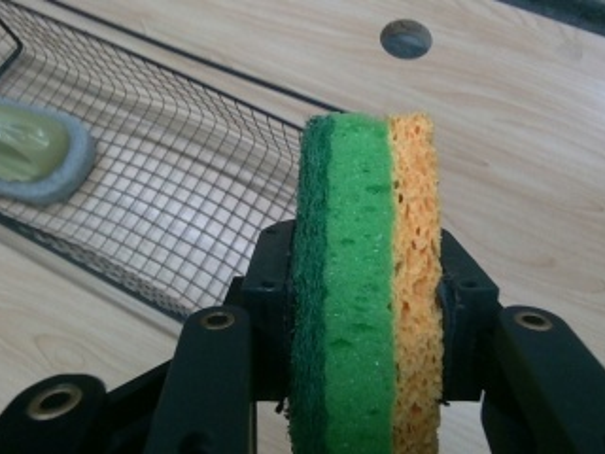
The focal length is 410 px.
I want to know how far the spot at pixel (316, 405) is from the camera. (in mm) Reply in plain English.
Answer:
Somewhere near 69 millimetres.
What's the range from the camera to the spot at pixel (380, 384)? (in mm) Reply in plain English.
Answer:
That's 68 millimetres.
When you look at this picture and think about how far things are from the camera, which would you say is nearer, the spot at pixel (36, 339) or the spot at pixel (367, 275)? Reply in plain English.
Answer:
It looks like the spot at pixel (367, 275) is nearer.
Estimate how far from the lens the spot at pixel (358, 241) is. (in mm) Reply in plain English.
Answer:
Roughly 72 millimetres from the viewpoint.
